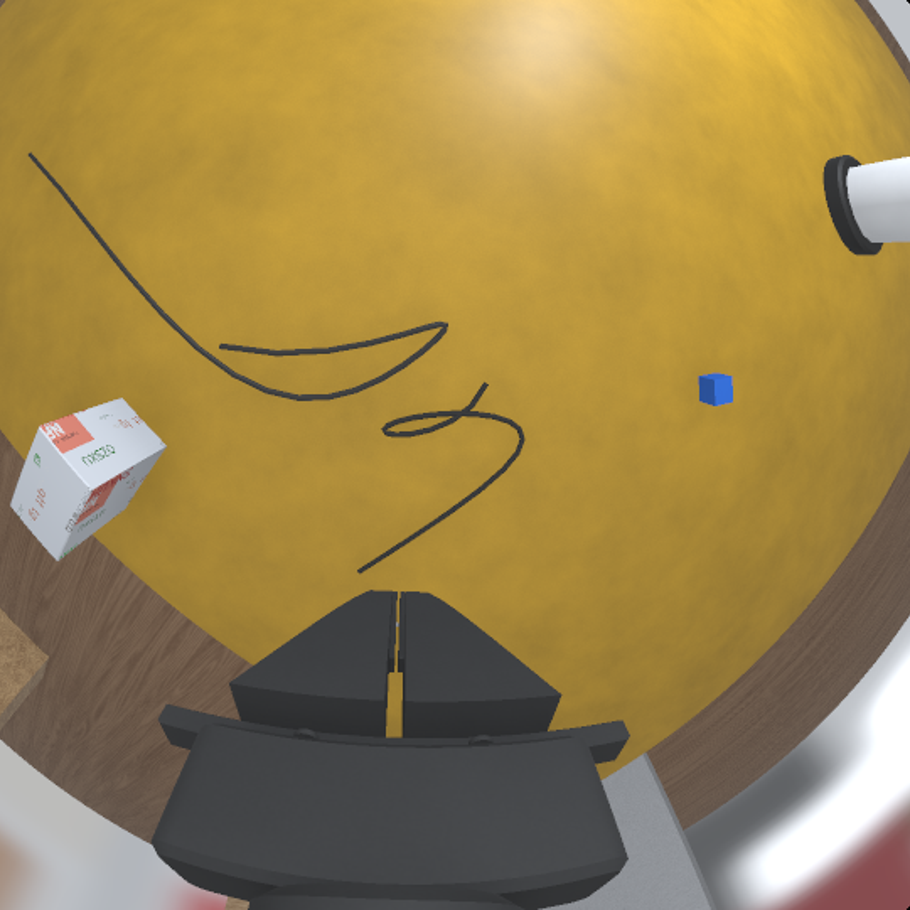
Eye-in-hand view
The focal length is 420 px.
The gripper needs to line up with the block seen at (715, 390); what side-to-side move does that take in inches? Return JSON. Positive means right. -> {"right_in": 7.4}
Along the direction of approach, how far does the block seen at (715, 390) lie ahead of the tips in inches? Return JSON. -> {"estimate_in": 3.8}
How far is it, along the gripper's heading, from the fingertips to the box seen at (83, 474) in inches? Return JSON. -> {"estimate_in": 1.4}
Which of the spot at pixel (0, 275) and the spot at pixel (86, 275) is closer to the fingertips of the robot arm? Return JSON. -> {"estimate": "spot at pixel (86, 275)"}
Could you tell me how far to the left or right the box seen at (83, 474) is from the fingers in inches? Return JSON. Positive means right. -> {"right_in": -5.9}
Determine if the end effector, advanced 3 in along its pointing direction, would still be short of the spot at pixel (388, 154). Return JSON. -> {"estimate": true}
What lateral and vertical jog brings the TCP onto the line toward the spot at pixel (388, 154) in inches? Return JSON. Positive means right and up. -> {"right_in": -0.3, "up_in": 7.2}
